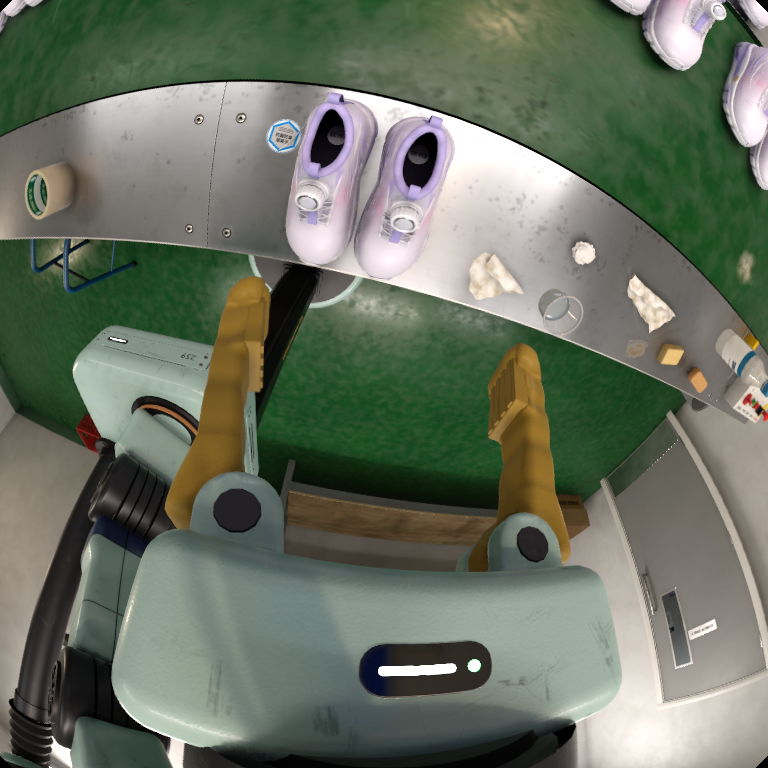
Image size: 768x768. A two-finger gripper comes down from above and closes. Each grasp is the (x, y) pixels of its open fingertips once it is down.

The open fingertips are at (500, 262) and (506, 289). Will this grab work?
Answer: No

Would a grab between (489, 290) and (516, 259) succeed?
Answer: Yes

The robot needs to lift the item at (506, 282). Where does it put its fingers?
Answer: [[492, 285], [515, 267]]

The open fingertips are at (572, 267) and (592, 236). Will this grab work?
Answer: Yes

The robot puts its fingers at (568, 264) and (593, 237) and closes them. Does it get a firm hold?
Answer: Yes

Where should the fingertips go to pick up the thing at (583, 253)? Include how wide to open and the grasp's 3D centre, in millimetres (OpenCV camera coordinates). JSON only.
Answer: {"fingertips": [[572, 266], [590, 235]], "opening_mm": 58, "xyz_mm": [293, -197, 388]}

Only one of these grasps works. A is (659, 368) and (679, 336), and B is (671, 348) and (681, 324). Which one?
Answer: A

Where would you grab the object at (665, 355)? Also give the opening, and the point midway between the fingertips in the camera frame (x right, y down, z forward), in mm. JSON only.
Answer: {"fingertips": [[666, 367], [670, 335]], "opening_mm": 89, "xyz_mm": [598, -67, 489]}

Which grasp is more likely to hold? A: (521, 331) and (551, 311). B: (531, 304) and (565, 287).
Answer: B

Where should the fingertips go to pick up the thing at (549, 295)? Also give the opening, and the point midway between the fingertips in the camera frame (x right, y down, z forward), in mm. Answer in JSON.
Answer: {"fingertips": [[533, 307], [563, 286]], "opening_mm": 59, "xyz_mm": [248, -132, 431]}

